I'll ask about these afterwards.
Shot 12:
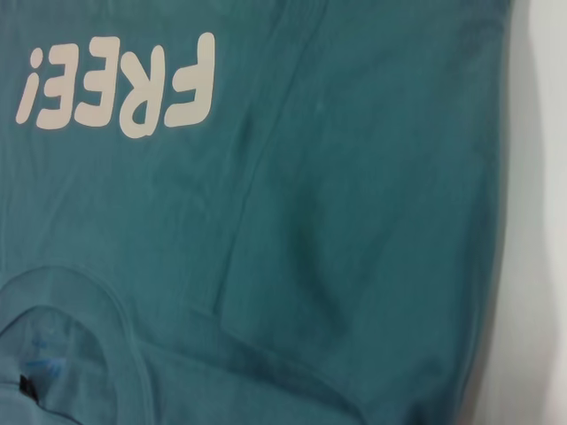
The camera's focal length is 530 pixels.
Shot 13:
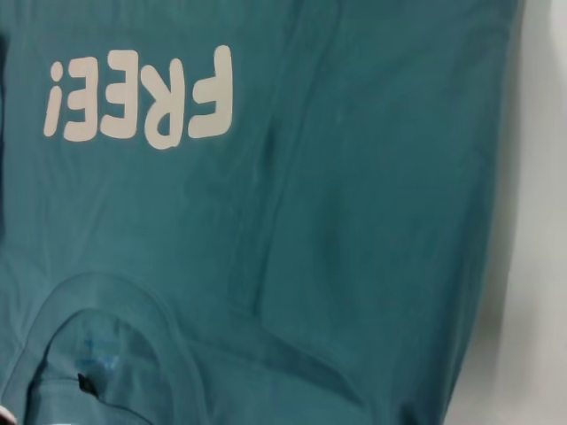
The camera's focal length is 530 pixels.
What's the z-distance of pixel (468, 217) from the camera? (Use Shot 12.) 0.196 meters
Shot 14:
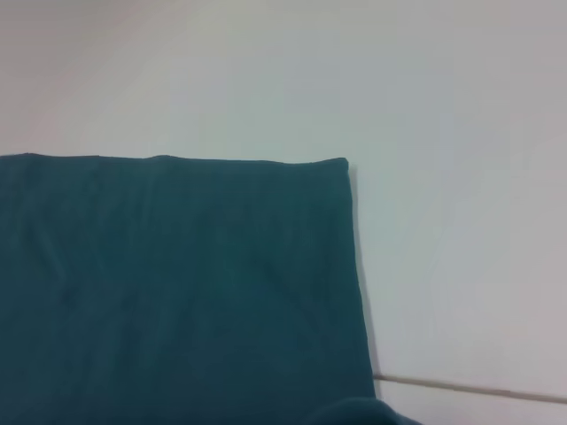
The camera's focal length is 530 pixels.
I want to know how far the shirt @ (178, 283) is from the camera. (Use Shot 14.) 0.372 meters
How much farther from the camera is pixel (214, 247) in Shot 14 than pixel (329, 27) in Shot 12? 0.156 meters
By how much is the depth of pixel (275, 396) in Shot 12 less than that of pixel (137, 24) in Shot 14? 0.413 meters
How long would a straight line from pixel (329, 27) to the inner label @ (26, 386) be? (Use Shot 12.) 0.267 meters
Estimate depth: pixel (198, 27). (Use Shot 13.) 0.294 meters
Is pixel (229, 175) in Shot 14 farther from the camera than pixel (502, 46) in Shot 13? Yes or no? yes
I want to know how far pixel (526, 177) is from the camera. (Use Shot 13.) 0.207 meters
